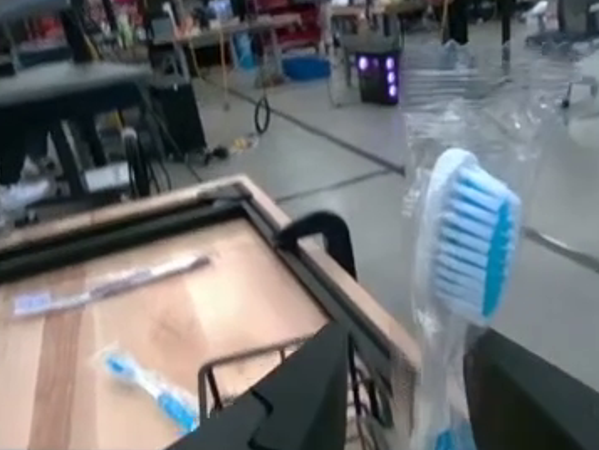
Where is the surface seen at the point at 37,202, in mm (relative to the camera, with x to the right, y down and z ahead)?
(-1515, -127, 3347)

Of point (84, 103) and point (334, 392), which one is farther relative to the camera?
point (84, 103)

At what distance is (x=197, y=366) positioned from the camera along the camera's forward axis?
42.1 cm

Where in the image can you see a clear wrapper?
(455, 267)

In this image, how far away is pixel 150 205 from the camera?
0.735m

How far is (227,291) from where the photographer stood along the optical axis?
1.718 ft

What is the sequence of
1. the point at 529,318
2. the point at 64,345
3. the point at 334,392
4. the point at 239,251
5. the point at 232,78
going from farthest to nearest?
the point at 232,78 → the point at 529,318 → the point at 239,251 → the point at 64,345 → the point at 334,392

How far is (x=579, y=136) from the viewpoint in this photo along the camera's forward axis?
132.78 inches

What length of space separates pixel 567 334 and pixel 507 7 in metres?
3.697

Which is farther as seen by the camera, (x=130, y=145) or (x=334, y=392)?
(x=130, y=145)

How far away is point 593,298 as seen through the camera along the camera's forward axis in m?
1.789

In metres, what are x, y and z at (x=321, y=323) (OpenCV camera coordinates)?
(0.019, 0.081, 0.447)

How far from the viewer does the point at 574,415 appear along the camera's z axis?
6.4cm

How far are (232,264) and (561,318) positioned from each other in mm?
1510

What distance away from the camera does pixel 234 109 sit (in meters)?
5.347

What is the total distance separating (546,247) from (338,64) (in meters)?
4.310

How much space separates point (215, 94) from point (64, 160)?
273.9cm

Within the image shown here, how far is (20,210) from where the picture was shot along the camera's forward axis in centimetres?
329.9
